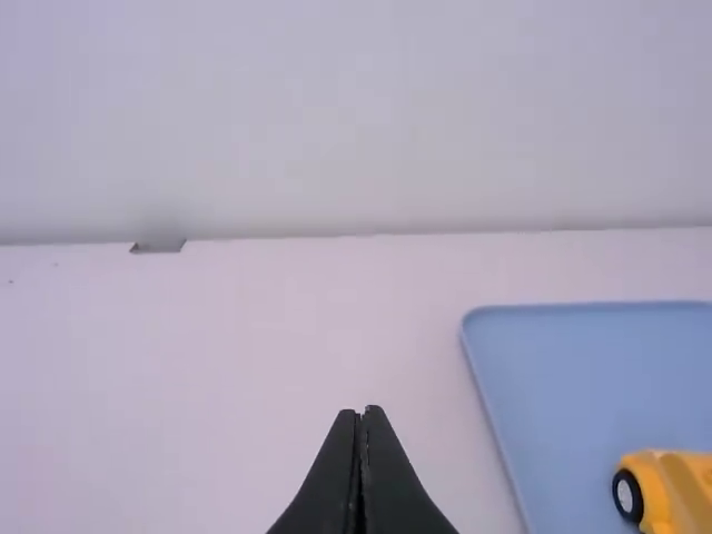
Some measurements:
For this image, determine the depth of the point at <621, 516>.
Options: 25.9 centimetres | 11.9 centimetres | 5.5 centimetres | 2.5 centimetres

25.9 centimetres

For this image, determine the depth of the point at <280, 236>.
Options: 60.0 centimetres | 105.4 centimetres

60.0 centimetres

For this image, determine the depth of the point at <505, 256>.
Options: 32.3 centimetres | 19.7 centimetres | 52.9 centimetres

52.9 centimetres

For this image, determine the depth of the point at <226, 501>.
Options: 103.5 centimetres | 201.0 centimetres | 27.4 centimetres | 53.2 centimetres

27.4 centimetres

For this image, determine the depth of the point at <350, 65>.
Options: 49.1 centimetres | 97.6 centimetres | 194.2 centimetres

49.1 centimetres

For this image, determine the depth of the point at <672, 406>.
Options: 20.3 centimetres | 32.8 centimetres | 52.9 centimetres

32.8 centimetres

